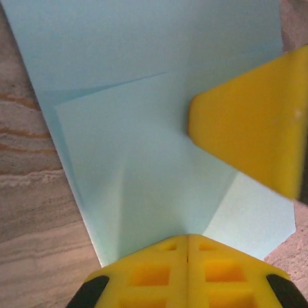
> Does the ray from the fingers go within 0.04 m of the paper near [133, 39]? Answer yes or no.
No.
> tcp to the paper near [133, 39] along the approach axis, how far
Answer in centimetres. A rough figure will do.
1 cm along the approach axis.
